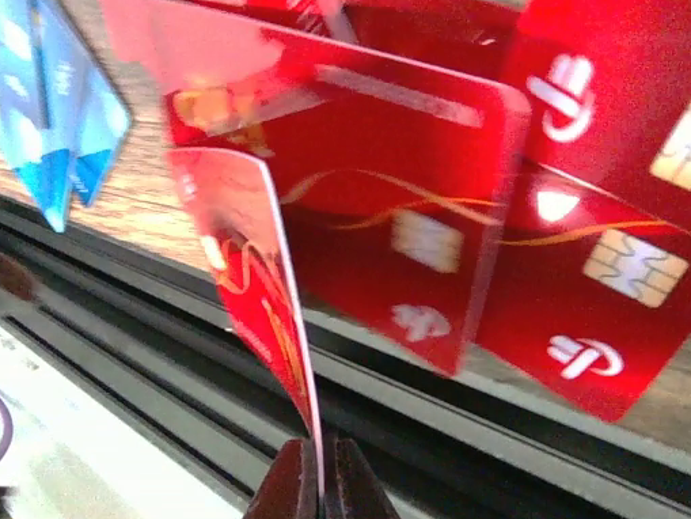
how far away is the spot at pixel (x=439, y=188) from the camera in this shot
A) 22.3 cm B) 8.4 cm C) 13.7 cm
B) 8.4 cm

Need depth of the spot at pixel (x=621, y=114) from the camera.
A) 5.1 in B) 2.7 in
B) 2.7 in

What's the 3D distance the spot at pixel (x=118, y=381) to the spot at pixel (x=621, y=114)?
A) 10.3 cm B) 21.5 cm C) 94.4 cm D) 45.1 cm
B) 21.5 cm

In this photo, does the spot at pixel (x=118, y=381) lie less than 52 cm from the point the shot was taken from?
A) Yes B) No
A) Yes

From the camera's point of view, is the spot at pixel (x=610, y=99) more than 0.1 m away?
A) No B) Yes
A) No

